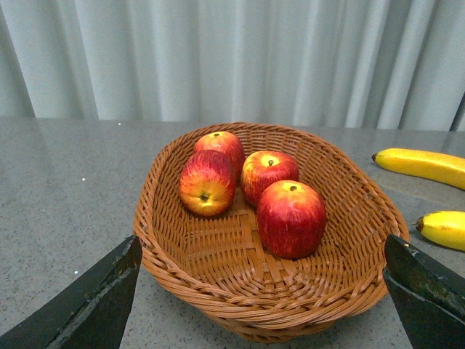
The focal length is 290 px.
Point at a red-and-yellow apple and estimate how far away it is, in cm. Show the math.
Pixel: (291, 210)
Edges: (291, 180), (291, 258)
Span in the image = 258 - 180 = 78 px
Physical span ≈ 7.5 cm
Distance from the camera = focal length × physical span / span in the image = 290 × 7.5 / 78 = 27.9 cm
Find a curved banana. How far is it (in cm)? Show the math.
Pixel: (441, 167)
Edges: (417, 176), (424, 150)
Span in the image = √((424 - 417)² + (176 - 150)²) = 27 px
Physical span ≈ 4.1 cm
Distance from the camera = focal length × physical span / span in the image = 290 × 4.1 / 27 = 44.0 cm
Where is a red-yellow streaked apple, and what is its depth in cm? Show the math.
Pixel: (207, 182)
Edges: (207, 150), (207, 215)
Span in the image = 215 - 150 = 65 px
Physical span ≈ 7.5 cm
Distance from the camera = focal length × physical span / span in the image = 290 × 7.5 / 65 = 33.5 cm
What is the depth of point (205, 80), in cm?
66.6
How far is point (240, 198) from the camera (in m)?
0.380
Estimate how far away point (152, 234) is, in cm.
23.0
